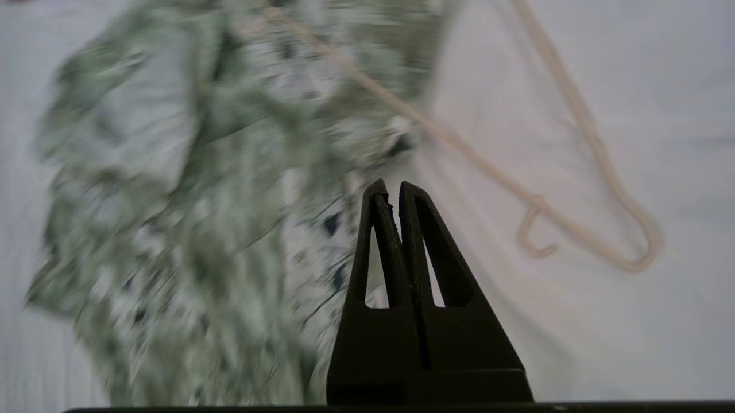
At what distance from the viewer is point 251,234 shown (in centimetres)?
34.2

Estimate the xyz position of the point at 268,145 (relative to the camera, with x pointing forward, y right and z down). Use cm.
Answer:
(34.8, -9.4, -5.9)

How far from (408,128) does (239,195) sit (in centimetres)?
18.5

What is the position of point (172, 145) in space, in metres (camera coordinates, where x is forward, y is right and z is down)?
(0.398, -0.213, -0.067)

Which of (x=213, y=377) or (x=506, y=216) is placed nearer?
(x=506, y=216)

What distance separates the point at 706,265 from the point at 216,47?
0.402 m

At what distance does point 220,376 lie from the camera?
1.172ft

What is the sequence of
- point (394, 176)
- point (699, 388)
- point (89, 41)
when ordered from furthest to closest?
1. point (89, 41)
2. point (394, 176)
3. point (699, 388)

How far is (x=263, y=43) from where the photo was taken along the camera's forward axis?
32.9 centimetres

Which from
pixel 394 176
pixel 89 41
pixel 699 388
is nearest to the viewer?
pixel 699 388

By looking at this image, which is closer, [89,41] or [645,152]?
[645,152]

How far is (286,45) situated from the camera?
0.319 metres

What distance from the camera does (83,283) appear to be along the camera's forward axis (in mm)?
476

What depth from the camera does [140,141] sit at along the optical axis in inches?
16.88

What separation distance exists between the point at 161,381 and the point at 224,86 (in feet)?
1.027

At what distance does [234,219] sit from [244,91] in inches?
4.74

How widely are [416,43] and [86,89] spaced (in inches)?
17.39

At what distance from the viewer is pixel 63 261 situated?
19.75 inches

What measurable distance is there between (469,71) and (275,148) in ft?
0.602

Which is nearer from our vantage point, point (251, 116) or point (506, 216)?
point (506, 216)

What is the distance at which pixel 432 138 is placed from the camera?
0.267 metres

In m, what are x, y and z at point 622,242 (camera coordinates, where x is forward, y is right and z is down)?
(0.214, 0.150, 0.021)

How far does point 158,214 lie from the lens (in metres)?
0.406
